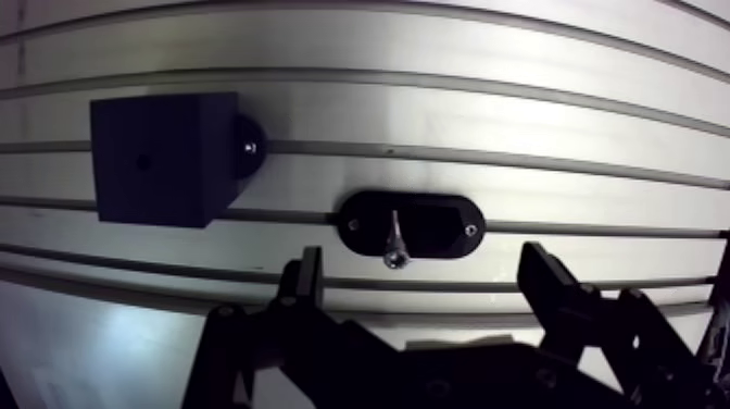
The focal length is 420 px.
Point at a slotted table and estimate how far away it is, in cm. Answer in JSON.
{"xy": [564, 119], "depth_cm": 26.9}
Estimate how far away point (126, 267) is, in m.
0.31
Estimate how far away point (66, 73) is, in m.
0.27
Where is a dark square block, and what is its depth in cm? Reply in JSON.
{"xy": [163, 158], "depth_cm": 21.3}
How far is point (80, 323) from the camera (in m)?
0.32
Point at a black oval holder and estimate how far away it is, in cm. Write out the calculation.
Location: (410, 223)
Edge pixels: (333, 221), (485, 228)
Span in the image = sqrt((485 - 333)^2 + (228 - 221)^2) = 152 px
Actual span ≈ 10.6 cm
Distance from the camera = focal length * actual span / span in the image = 420 * 10.6 / 152 = 29.3 cm
